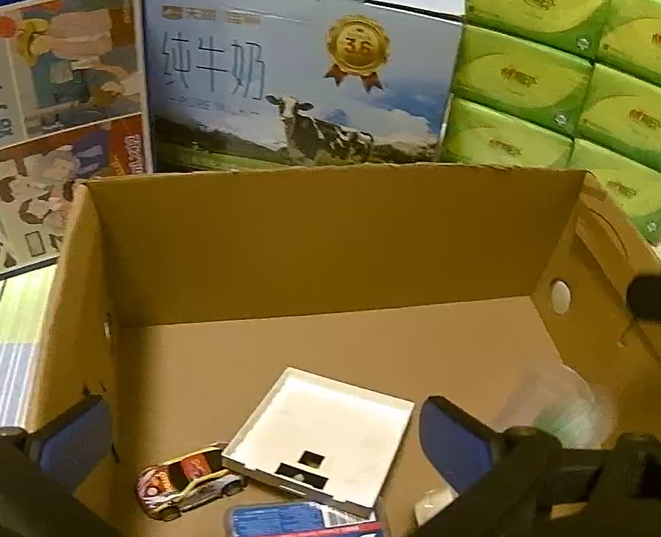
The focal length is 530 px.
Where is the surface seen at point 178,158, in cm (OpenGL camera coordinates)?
(-13.6, 10.1, -46.1)

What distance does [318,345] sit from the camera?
367 mm

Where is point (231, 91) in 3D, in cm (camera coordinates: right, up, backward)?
(-7.8, 14.3, -40.6)

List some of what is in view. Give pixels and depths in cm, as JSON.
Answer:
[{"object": "light blue milk carton", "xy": [302, 66], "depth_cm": 37.9}, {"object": "blue printed packet", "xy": [302, 523], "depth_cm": 25.2}, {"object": "open cardboard box", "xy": [331, 251], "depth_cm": 34.3}, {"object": "white shallow lid", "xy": [324, 435], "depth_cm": 30.8}, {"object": "green tissue multipack", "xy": [593, 66], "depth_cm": 42.2}, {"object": "toy race car", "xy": [190, 479], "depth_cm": 27.1}]

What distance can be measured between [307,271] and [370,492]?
149 mm

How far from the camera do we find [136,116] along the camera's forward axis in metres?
0.351

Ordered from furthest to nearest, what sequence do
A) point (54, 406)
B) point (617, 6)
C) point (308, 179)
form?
point (617, 6) > point (308, 179) > point (54, 406)

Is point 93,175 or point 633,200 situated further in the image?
point 633,200

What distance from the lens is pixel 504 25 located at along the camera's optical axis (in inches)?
17.07

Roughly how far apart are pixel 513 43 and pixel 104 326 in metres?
0.416

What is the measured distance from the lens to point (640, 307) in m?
0.158

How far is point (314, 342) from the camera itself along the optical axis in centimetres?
36.8

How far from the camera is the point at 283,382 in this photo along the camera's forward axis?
0.333 m

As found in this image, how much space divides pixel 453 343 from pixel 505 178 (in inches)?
4.99

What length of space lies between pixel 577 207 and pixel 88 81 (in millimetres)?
346

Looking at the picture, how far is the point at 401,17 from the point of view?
33.4 centimetres

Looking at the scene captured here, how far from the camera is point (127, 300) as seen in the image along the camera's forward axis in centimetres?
33.8

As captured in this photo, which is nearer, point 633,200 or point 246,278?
point 246,278
